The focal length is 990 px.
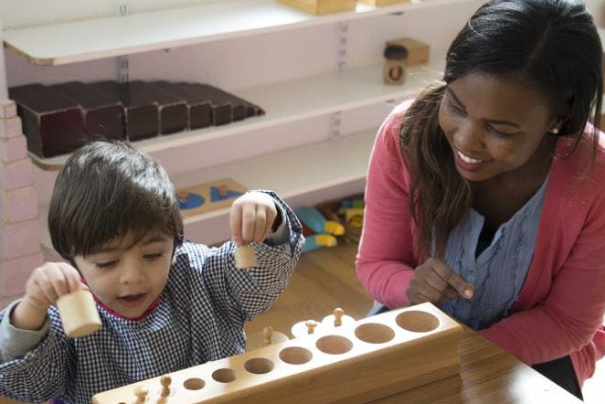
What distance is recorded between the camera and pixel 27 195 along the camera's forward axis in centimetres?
240

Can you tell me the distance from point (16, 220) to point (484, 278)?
1269 mm

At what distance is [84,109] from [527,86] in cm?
142

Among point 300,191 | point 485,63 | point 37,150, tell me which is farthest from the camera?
point 300,191

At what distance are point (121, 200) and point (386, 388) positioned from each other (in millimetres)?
407

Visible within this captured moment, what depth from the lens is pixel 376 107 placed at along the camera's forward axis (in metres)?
3.46

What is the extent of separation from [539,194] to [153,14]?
149 cm

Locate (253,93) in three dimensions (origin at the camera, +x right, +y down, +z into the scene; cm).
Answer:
(-15, -33, 303)

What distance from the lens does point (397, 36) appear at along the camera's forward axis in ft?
11.1

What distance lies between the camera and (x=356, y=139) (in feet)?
11.2

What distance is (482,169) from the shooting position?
145 cm

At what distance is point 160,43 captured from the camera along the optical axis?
2.47m

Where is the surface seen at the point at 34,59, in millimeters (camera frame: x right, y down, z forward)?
(-618, -327, 2291)

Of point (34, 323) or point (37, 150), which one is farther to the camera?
point (37, 150)

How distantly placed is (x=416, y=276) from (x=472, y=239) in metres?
0.19

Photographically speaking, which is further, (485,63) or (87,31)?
(87,31)

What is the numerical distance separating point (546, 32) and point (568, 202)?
0.30m

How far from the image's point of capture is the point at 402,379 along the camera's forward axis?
1181 millimetres

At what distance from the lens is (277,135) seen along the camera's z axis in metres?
3.22

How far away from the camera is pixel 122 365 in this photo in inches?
52.3

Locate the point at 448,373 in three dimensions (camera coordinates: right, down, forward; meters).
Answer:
(0.18, 0.21, 1.22)

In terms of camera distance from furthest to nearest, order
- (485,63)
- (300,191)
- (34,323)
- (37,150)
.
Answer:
(300,191) → (37,150) → (485,63) → (34,323)

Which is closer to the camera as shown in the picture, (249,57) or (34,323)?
(34,323)
